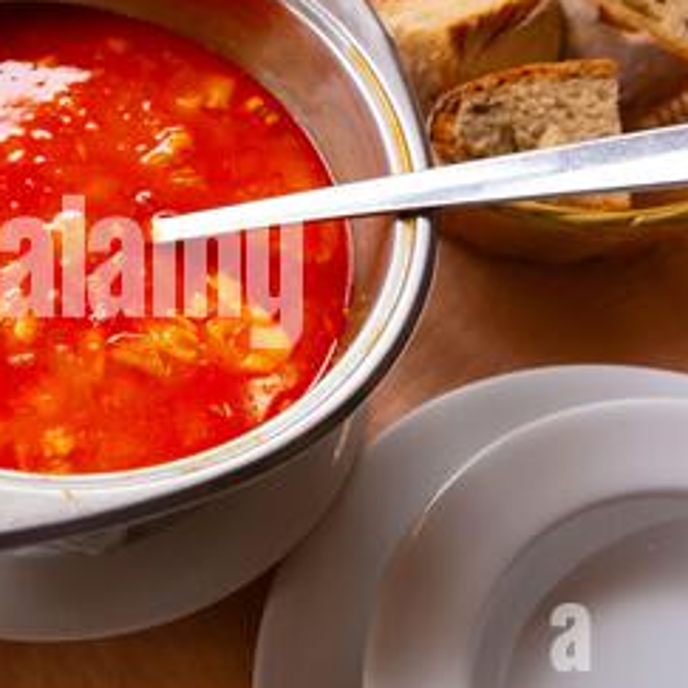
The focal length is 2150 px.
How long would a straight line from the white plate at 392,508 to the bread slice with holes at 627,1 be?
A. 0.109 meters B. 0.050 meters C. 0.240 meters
C. 0.240 meters
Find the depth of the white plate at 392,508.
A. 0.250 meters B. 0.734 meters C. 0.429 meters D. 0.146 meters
B. 0.734 meters
